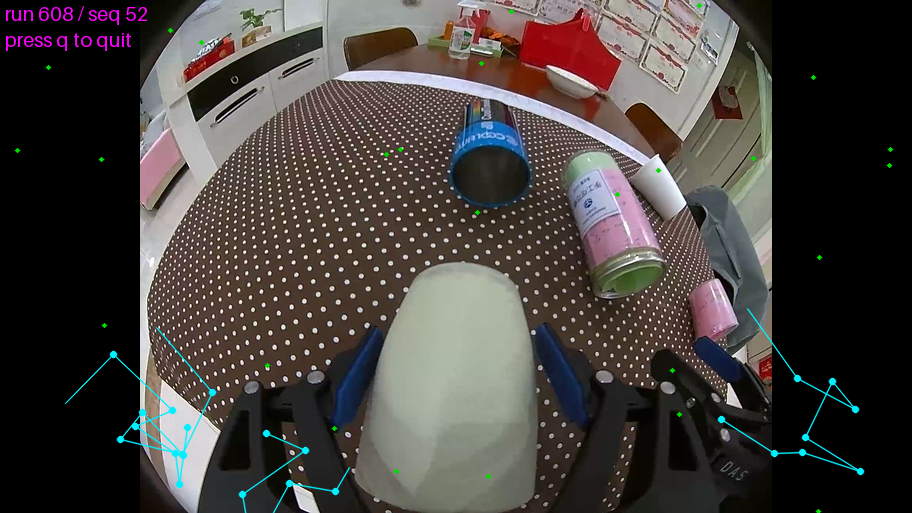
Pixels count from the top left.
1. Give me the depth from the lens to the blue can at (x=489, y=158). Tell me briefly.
The depth of the blue can at (x=489, y=158) is 17.5 cm.
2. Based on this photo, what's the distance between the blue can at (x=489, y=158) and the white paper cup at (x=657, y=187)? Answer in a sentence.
Taking depth into account, the blue can at (x=489, y=158) and the white paper cup at (x=657, y=187) are 28.2 cm apart.
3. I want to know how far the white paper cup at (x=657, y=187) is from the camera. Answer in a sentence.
In this image, the depth of the white paper cup at (x=657, y=187) is roughly 25.5 cm.
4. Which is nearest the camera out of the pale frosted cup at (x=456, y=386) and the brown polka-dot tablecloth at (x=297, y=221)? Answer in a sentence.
The pale frosted cup at (x=456, y=386) and the brown polka-dot tablecloth at (x=297, y=221) differ in depth, and the closer of them is the pale frosted cup.
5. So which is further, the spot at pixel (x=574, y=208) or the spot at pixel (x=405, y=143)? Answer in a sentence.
Out of the spot at pixel (x=574, y=208) and the spot at pixel (x=405, y=143), the one further from the camera is the spot at pixel (x=405, y=143).
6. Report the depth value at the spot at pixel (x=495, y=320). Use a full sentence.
The camera's distance to the spot at pixel (x=495, y=320) comes out to 9.5 cm.
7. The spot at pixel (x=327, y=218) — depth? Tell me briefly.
The spot at pixel (x=327, y=218) sits 18.5 cm from the camera.
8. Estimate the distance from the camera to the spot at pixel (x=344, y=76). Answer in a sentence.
The picture puts the spot at pixel (x=344, y=76) at a depth of 37.0 cm.
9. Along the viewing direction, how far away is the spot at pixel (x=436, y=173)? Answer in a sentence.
The spot at pixel (x=436, y=173) has a depth from the camera of 23.0 cm.
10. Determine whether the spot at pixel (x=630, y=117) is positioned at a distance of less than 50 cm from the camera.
No.
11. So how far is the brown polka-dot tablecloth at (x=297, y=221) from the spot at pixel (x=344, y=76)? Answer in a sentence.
Taking depth into account, the brown polka-dot tablecloth at (x=297, y=221) and the spot at pixel (x=344, y=76) are 43.5 cm apart.
